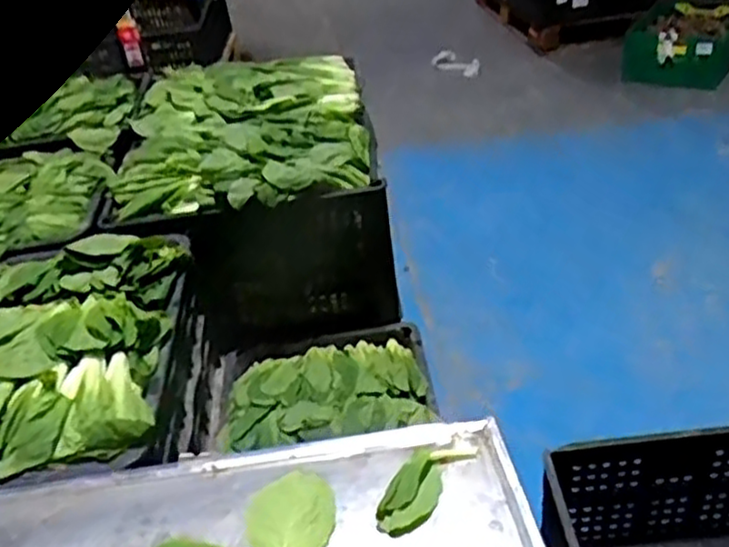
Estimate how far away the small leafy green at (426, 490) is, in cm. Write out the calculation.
Edge pixels: (464, 445), (394, 538)
True span ~ 8.9 cm
Span in pixels = sqrt((464 - 394)**2 + (538 - 445)**2) = 116 px
Focal length ~ 720 px
Distance = focal length * true span / span in pixels = 720 * 8.9 / 116 = 55.2 cm
